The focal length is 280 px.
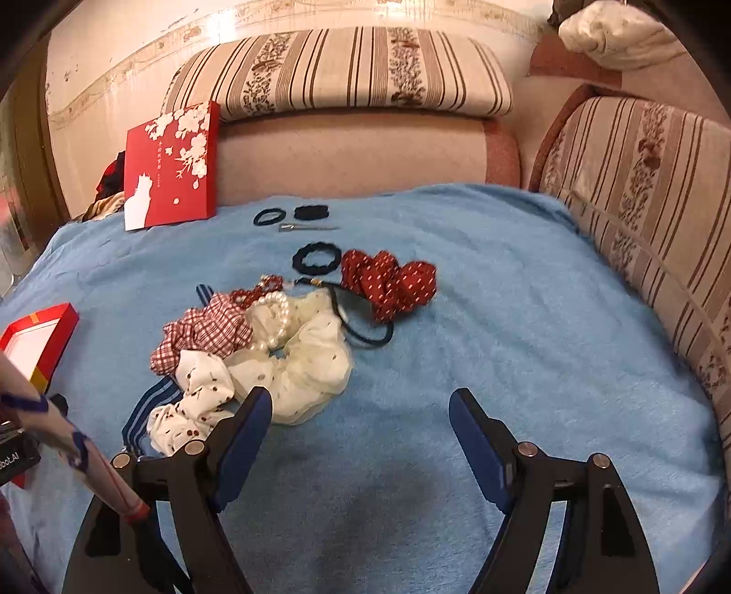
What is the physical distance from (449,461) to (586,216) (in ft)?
1.58

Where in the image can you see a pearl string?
(274, 320)

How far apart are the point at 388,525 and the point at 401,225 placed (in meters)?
0.35

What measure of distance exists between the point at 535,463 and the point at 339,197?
54.2 cm

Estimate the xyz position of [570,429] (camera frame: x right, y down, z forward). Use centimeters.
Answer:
(15.6, 8.4, 15.3)

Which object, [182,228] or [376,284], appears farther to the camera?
[182,228]

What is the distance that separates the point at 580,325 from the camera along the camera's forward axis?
0.741 ft

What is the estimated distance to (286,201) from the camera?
482 mm

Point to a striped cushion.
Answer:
(649,183)

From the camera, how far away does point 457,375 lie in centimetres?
19.7

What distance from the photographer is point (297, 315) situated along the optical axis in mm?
221

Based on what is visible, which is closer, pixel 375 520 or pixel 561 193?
pixel 375 520

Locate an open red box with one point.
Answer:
(39, 338)

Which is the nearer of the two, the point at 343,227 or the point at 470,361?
the point at 470,361

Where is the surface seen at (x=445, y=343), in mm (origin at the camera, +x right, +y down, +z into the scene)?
(69, 22, 221)

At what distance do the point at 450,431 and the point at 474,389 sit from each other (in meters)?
0.04

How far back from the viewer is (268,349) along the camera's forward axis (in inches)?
7.97

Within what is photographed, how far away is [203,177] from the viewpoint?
399mm

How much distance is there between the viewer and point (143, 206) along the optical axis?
0.41m

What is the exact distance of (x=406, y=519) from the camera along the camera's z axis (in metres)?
0.13
